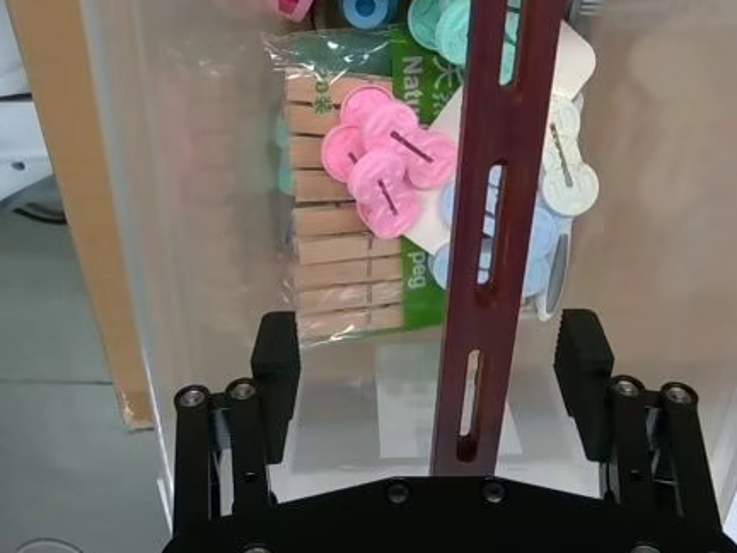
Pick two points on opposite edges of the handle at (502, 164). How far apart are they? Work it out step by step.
True span ≈ 2.0 cm
Opposite edges: (458, 160), (540, 168)
Span in pixels = √((540 - 458)² + (168 - 160)²) = 82 px
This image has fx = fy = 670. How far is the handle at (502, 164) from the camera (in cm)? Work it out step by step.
Distance from the camera = focal length · true span / span in pixels = 670 · 2.0 / 82 = 16.3 cm
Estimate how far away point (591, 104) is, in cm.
32.4
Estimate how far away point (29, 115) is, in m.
0.47
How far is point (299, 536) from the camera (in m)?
0.11
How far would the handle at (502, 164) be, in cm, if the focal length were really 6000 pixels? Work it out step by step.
Distance from the camera = focal length · true span / span in pixels = 6000 · 2.0 / 82 = 146.3 cm
